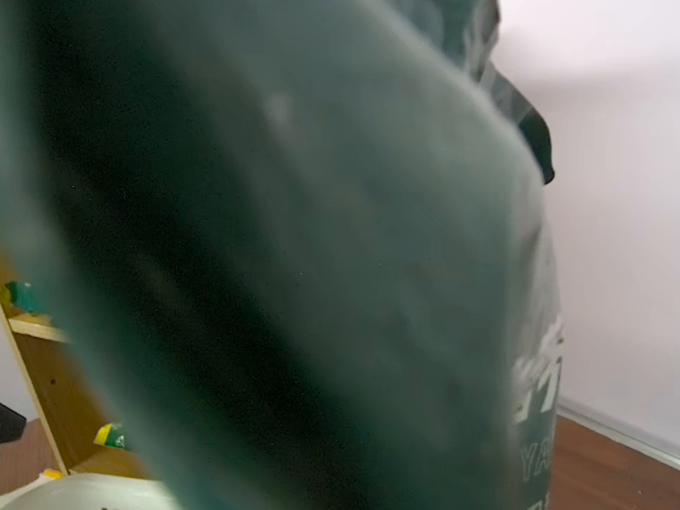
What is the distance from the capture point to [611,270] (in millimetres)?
427

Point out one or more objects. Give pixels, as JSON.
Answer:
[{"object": "dark green bag", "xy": [264, 318]}]

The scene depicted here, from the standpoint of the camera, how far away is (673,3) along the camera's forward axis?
0.344 metres

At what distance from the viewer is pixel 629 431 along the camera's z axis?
17.51 inches

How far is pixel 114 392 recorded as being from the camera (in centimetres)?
7.2

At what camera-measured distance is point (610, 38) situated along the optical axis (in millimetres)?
383

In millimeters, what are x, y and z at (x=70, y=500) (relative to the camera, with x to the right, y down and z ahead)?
(-181, 156, 321)

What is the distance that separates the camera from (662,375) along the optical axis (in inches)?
16.15

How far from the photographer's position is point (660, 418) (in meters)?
0.420

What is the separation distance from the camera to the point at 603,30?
38.7 cm
